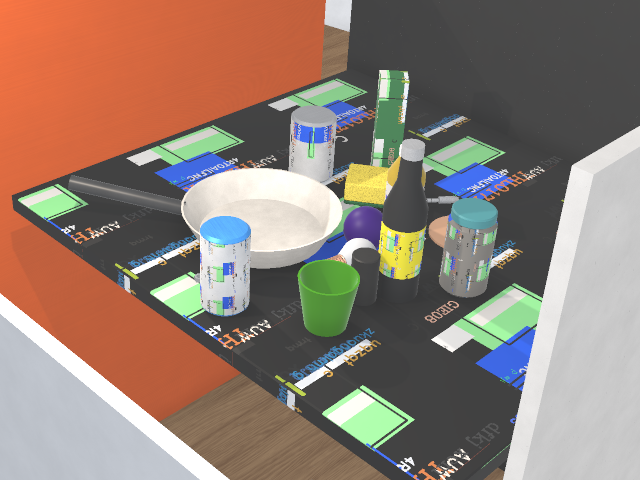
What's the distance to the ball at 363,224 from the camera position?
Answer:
1.46 m
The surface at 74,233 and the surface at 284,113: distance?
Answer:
0.53 m
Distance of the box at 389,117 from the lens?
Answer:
1.61 m
